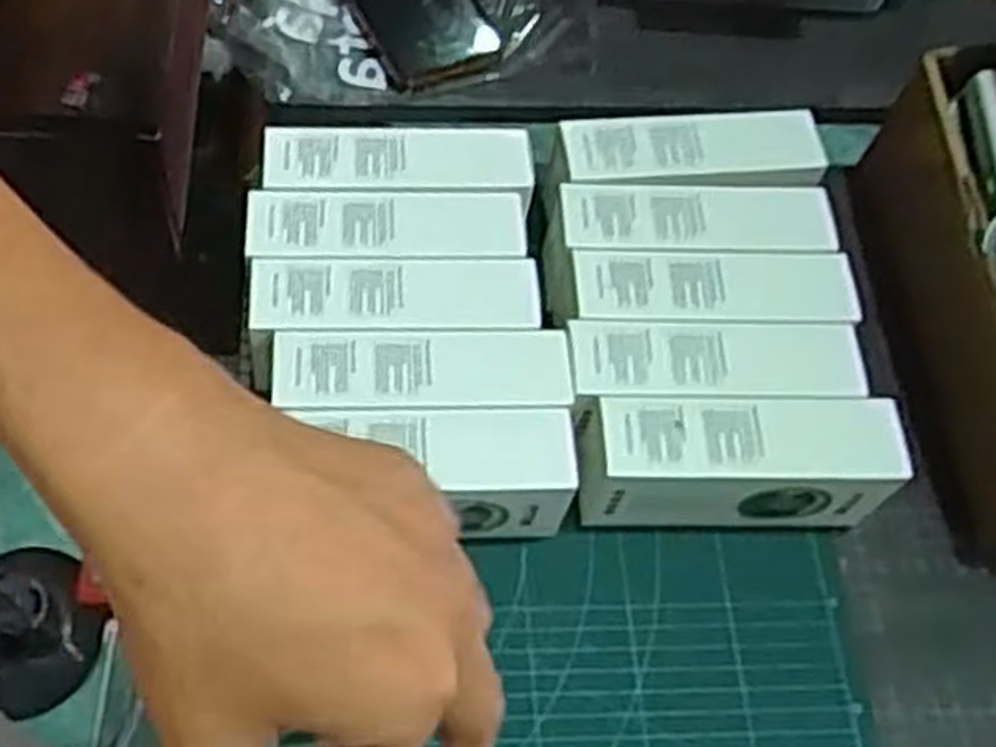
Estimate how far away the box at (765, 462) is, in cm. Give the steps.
Edge pixels: (578, 462), (912, 462)
Physical span ≈ 16.5 cm
Span in pixels = 912 − 578 = 334 px
Focal length ≈ 1130 px
Depth = focal length × physical span / span in pixels = 1130 × 16.5 / 334 = 55.8 cm
